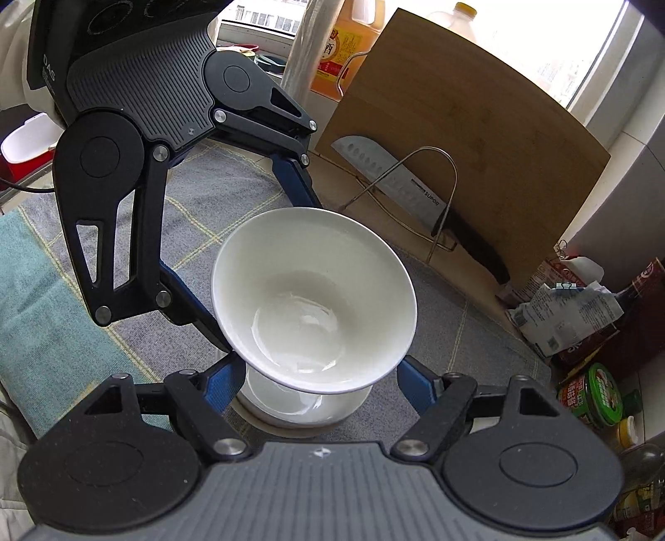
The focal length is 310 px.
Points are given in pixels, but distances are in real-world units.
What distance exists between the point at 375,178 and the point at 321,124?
165mm

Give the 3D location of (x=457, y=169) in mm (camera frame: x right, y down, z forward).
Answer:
(173, -147, 349)

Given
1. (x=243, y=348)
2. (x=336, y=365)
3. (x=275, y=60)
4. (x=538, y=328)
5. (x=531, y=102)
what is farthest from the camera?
(x=275, y=60)

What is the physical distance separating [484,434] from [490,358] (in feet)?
1.155

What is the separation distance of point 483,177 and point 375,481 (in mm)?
394

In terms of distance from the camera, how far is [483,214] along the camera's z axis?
1.173ft

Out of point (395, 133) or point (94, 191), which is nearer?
point (94, 191)

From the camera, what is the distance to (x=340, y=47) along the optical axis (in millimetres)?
375

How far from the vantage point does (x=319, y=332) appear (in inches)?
6.87

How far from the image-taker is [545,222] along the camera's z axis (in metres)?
0.327

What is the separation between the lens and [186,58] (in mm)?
110

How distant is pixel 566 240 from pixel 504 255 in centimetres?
16.2

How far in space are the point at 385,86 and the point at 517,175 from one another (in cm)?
20.7

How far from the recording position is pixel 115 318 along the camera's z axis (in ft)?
0.339

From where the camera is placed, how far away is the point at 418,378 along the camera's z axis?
11.4cm

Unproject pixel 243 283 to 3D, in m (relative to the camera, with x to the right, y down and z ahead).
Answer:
(-0.040, -0.001, 0.158)

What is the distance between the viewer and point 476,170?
34.1 centimetres

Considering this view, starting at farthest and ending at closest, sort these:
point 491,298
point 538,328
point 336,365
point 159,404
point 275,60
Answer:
point 275,60
point 491,298
point 538,328
point 336,365
point 159,404

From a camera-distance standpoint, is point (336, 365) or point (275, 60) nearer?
point (336, 365)

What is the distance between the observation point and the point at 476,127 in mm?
319

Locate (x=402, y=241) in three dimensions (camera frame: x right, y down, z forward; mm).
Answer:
(116, -61, 429)

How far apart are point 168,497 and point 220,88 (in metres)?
0.165

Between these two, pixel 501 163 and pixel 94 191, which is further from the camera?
pixel 501 163
